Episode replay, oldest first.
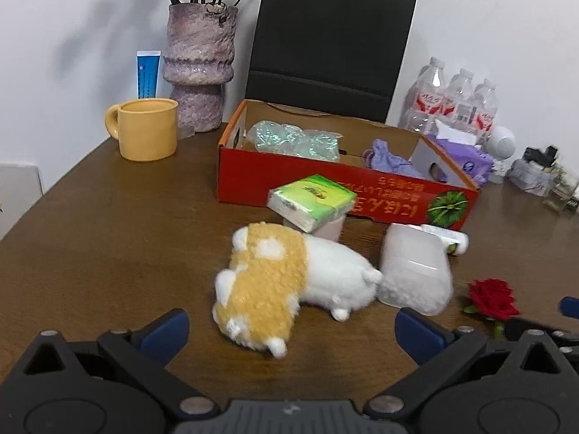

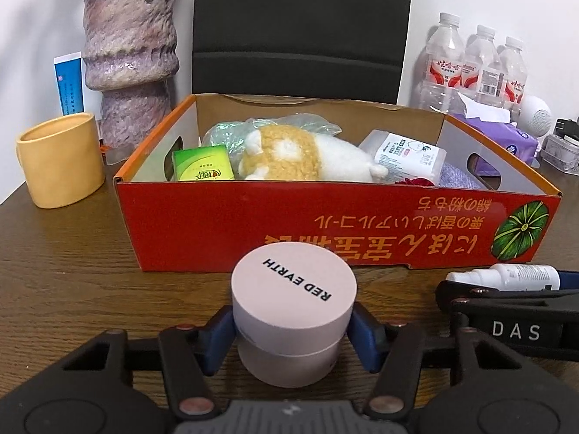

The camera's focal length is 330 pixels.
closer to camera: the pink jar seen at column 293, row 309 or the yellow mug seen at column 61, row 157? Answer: The pink jar
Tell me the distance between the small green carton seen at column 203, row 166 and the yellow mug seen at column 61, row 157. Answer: 0.150m
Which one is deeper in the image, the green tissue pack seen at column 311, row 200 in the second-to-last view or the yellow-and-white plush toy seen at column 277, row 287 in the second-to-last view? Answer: The green tissue pack
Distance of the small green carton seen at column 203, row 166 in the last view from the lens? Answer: 0.266m
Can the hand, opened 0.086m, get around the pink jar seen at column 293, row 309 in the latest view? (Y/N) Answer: Y
